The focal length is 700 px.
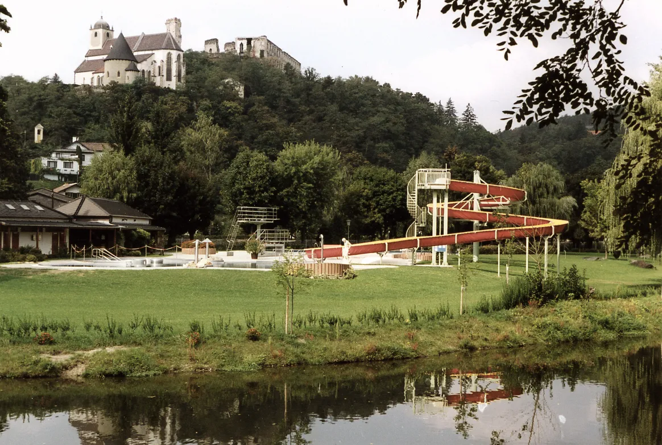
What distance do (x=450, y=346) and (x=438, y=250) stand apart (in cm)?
2461

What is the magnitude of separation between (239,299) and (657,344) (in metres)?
15.8

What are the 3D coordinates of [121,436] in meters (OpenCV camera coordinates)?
(-4.07, 4.18, 13.71)

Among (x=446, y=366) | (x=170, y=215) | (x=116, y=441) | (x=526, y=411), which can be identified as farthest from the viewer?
(x=170, y=215)

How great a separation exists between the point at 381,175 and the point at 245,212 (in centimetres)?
1781

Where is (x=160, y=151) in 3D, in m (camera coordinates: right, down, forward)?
(-16.59, -6.90, 68.31)

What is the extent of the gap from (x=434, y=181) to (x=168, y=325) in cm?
3095

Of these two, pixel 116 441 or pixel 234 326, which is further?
pixel 234 326

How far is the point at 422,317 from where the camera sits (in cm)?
2403

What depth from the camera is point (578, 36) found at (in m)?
9.09

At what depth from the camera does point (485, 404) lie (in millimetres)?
16469

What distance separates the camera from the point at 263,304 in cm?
2767

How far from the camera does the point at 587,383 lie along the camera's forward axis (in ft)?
61.6

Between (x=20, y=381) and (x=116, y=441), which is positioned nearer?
(x=116, y=441)

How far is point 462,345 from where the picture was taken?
2253cm

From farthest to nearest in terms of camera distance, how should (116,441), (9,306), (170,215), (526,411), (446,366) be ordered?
(170,215), (9,306), (446,366), (526,411), (116,441)

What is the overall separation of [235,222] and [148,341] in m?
42.9

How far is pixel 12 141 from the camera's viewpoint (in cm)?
6328

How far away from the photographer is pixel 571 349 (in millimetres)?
23531

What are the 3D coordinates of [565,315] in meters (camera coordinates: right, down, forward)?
(8.60, 3.43, 25.84)

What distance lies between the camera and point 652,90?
103 ft

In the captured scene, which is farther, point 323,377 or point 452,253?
point 452,253

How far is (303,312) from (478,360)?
6579 millimetres
